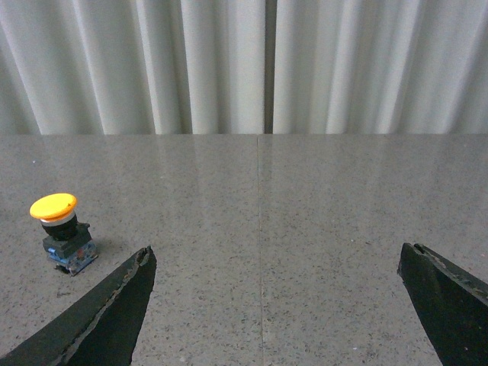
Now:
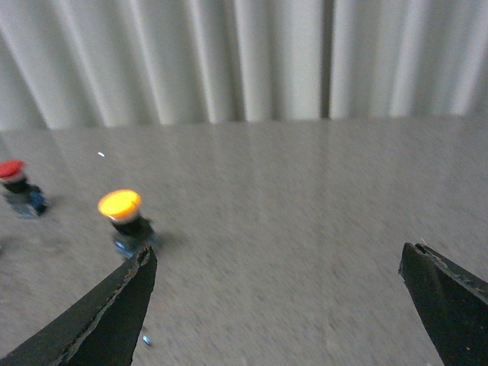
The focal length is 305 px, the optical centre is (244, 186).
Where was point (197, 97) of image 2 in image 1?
[142, 109]
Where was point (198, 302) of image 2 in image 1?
hidden
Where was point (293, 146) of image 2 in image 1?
[237, 157]
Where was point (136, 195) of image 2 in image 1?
[73, 198]
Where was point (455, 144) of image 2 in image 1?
[380, 158]
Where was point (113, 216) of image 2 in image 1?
[47, 219]
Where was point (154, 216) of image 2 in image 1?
[92, 224]
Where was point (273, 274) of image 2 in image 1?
[214, 275]
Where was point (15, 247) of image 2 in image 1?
out of view
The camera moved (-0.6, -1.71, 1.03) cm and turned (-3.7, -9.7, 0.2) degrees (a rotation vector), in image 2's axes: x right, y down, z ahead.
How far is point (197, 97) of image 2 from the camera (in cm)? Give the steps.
Same point in image 1: (142, 109)
Lens distortion: small
Corrected for the turn = (142, 109) rotated by (3.7, 9.7, -0.2) degrees = (195, 92)
Shift in y = 92 - 97 = -5 px, too small to triangulate
Depth by eye: about 68.5 cm
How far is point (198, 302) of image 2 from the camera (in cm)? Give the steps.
Same point in image 1: hidden, so can't triangulate
Depth by eye: about 28.0 cm
